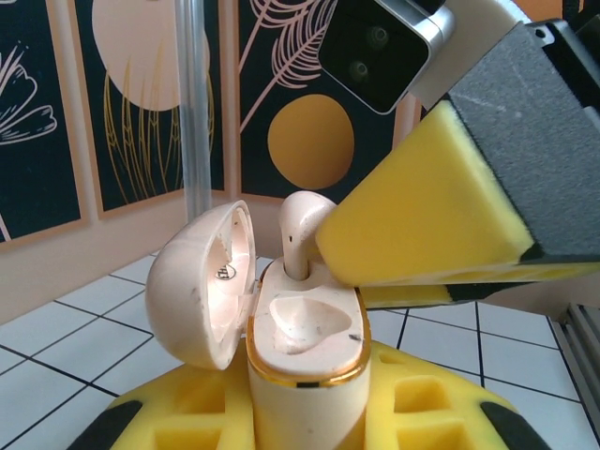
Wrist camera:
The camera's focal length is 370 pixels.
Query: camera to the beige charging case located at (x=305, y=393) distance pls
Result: 6 cm
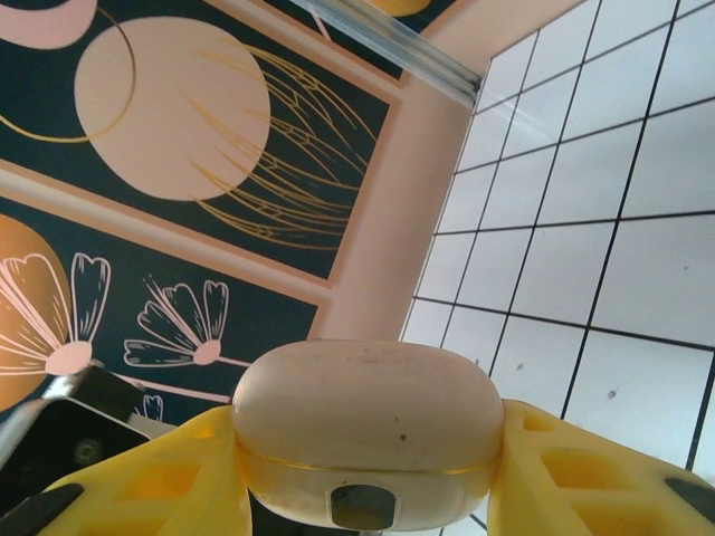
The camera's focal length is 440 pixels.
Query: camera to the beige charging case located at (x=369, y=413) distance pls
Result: 8 cm
